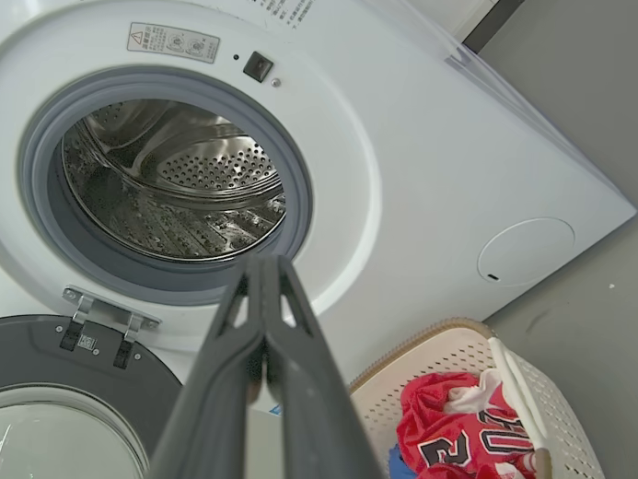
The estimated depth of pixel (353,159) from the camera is 49.6 cm.
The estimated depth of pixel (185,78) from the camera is 42.2 cm.
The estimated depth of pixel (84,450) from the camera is 52.2 cm.
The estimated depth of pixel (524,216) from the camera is 55.0 cm.
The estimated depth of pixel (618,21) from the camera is 75.4 cm.
